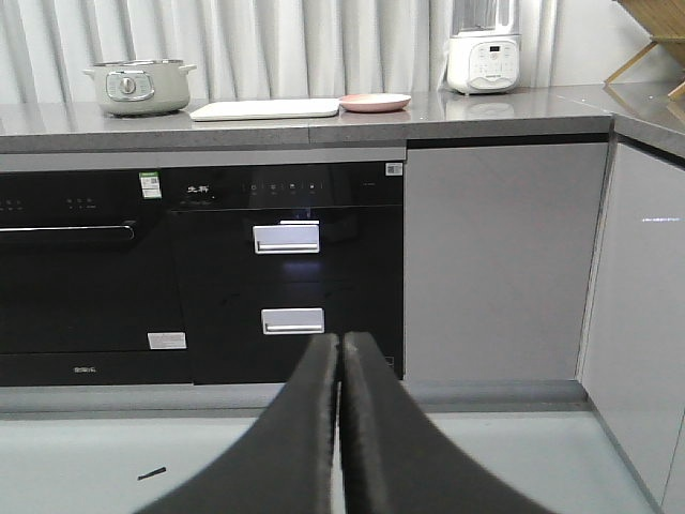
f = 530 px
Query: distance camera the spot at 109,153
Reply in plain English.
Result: The estimated depth of the spot at 109,153 from the camera is 1.25 m.
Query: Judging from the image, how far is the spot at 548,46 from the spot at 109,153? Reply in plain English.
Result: Taking depth into account, the spot at 548,46 and the spot at 109,153 are 1.35 m apart.
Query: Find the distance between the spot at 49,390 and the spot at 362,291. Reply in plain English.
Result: The straight-line distance between the spot at 49,390 and the spot at 362,291 is 0.94 m.
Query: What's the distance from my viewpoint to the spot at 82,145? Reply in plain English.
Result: The spot at 82,145 is at a depth of 1.24 m.
